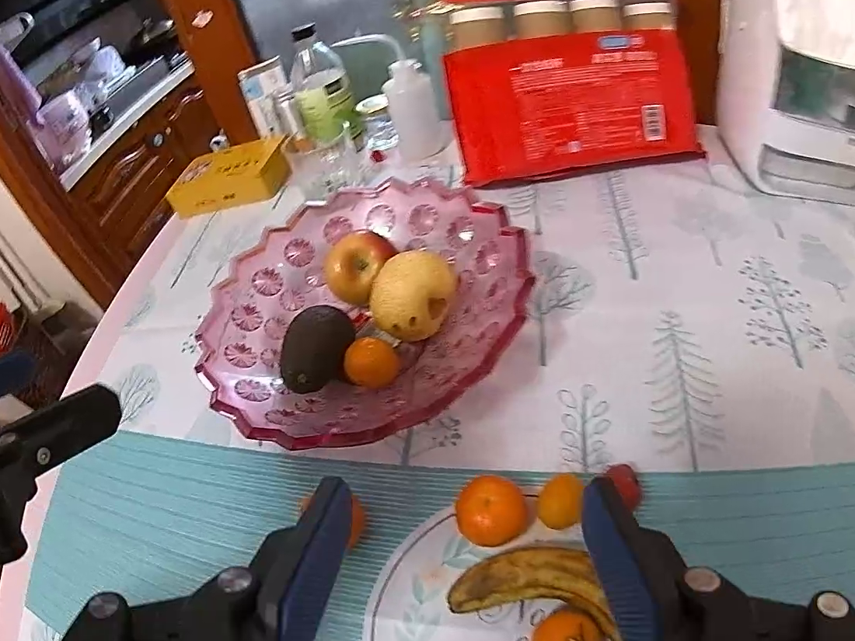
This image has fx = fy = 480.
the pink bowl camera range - 16 in
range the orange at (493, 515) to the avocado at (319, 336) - 7 in
